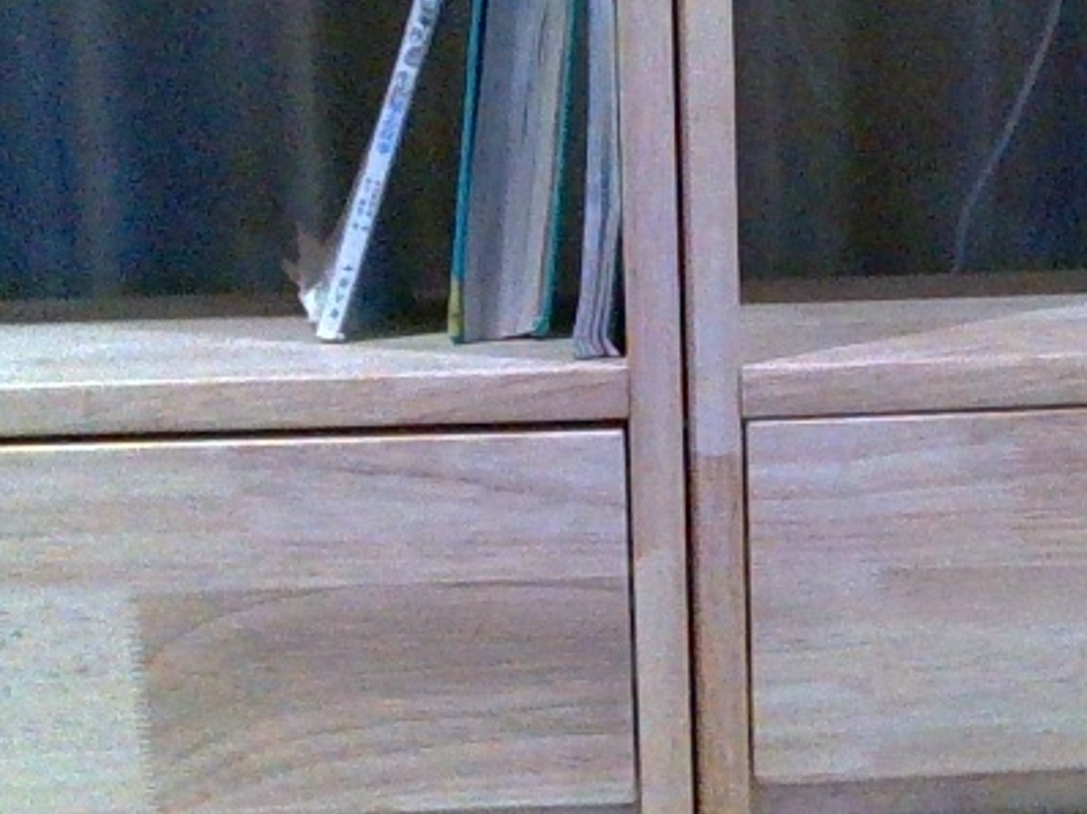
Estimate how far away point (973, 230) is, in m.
0.724
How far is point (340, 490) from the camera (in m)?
0.354
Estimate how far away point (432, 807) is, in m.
0.365
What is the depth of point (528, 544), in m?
0.363
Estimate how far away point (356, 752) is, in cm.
36.2
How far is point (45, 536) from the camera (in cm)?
35.5
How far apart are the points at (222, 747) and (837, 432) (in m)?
0.238
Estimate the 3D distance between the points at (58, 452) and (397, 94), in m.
0.182
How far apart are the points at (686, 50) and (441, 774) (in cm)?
26.7
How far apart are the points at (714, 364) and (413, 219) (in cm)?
14.3
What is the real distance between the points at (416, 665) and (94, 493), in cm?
12.1
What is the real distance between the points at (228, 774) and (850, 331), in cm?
27.7
